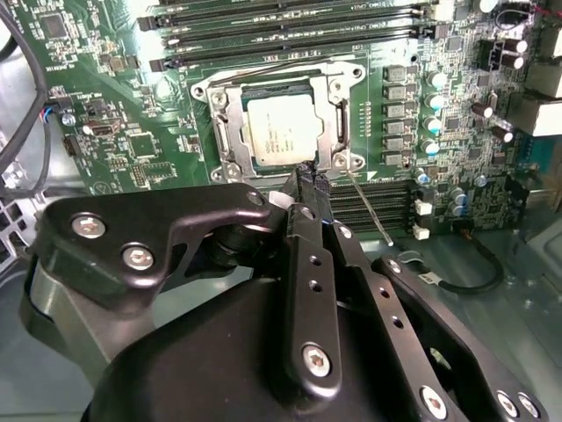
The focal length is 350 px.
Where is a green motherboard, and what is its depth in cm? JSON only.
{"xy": [174, 92], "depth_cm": 21.0}
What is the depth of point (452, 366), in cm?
9.1
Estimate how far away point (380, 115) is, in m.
0.21
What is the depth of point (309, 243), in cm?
10.3
